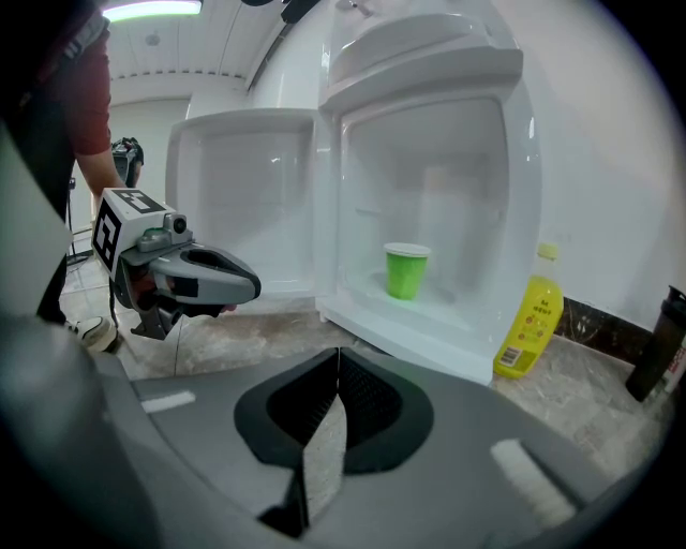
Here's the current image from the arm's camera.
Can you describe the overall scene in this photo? A small white fridge-like cabinet stands open against a white wall, with a green cup inside it and a bottle of yellow liquid beside it. A gray gripper with black jaws fills the foreground. On the left, a person in a red top holds another gripper that has black-and-white markers on it.
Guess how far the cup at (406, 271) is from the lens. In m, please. About 0.231 meters
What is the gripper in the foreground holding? The foreground gripper isn't holding anything.
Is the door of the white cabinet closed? No, it's open.
